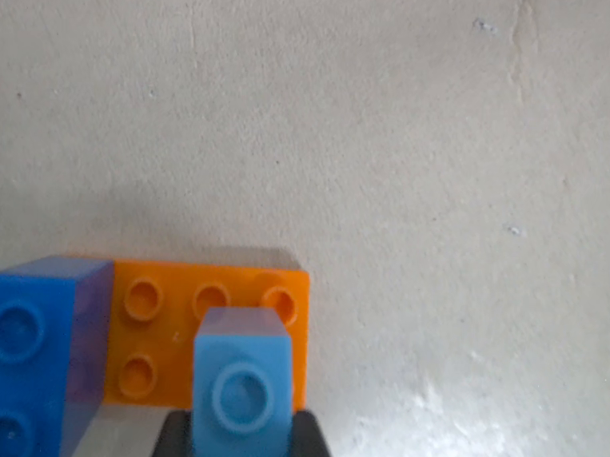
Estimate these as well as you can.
The light blue brick at <241, 421> is how far from the camera? Round it. Use a full sentence.
Answer:
The camera is separated from the light blue brick at <241, 421> by 9 cm.
The studded orange brick at <170, 330> is how far from the camera? Round it. Use a full sentence.
Answer:
The camera is separated from the studded orange brick at <170, 330> by 13 cm.
The darker blue brick at <25, 371> is how far from the camera? Round it. Use a full sentence.
Answer:
The camera is separated from the darker blue brick at <25, 371> by 10 cm.
The spot at <21, 212> is how far from the camera? Round it. Use a full sentence.
Answer:
The camera is separated from the spot at <21, 212> by 13 cm.
The spot at <340, 351> is how far from the camera? Round it. Use a full sentence.
Answer:
The camera is separated from the spot at <340, 351> by 14 cm.
